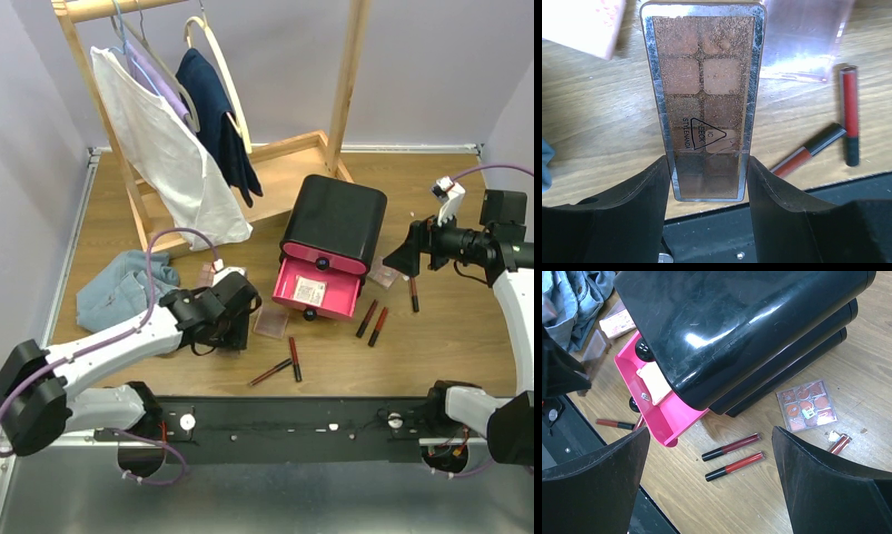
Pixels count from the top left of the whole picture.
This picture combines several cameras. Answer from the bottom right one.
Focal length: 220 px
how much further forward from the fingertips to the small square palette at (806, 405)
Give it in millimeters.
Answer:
123 millimeters
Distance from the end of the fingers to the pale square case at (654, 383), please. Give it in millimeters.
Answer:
211 millimeters
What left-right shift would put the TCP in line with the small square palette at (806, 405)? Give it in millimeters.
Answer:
140 millimeters to the right
